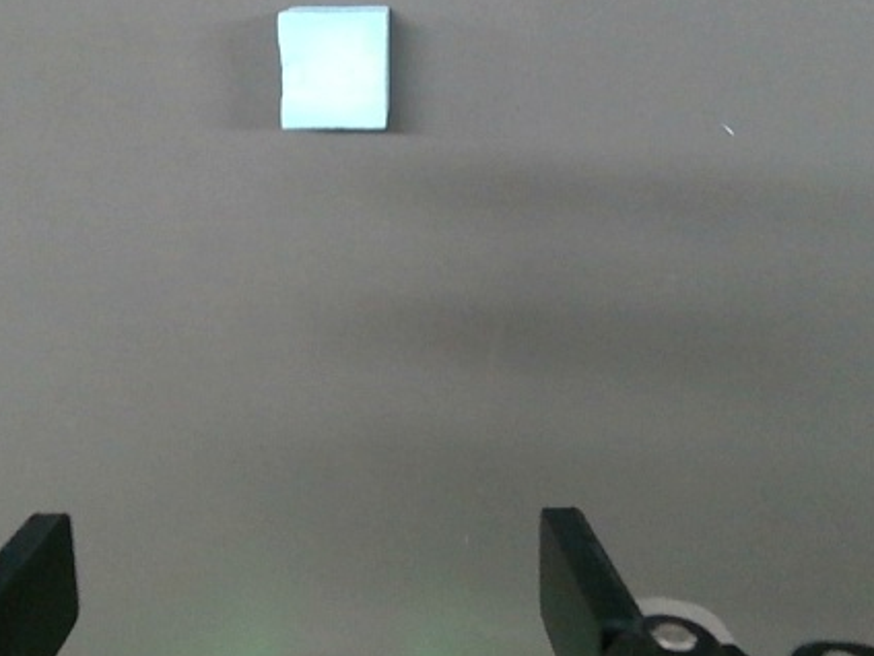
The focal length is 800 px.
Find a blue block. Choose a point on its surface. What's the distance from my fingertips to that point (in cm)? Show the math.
Where the fingertips would meet: pixel (310, 562), depth ≈ 16.4 cm
Blue block: pixel (334, 46), depth ≈ 43.1 cm
Forward = object depth − fingertip depth = 43.1 − 16.4 = 26.7 cm
Right of the fingertips ≈ -0.4 cm
Down from the fingertips ≈ -17.8 cm
Distance = √(forward² + right² + down²) = √(26.7² + (-0.4)² + (-17.8)²) = 32.1 cm
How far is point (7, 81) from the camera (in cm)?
49.0
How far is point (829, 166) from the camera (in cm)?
48.4
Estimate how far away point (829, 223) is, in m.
0.496
